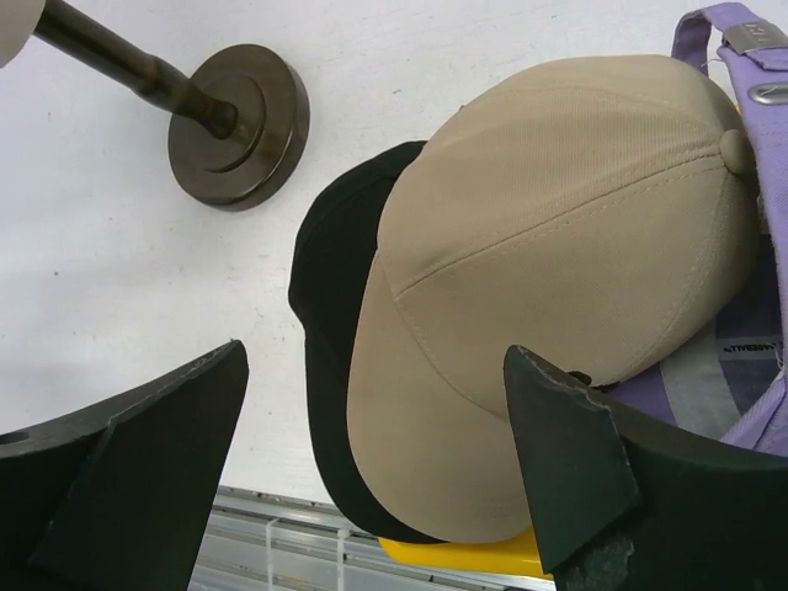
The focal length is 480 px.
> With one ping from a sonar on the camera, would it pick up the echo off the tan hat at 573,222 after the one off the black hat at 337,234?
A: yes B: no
B
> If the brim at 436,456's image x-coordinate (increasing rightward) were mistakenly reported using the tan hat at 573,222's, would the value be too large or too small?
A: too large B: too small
A
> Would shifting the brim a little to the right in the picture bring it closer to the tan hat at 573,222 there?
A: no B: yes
B
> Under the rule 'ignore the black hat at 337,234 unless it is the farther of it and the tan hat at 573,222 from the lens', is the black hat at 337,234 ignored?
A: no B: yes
A
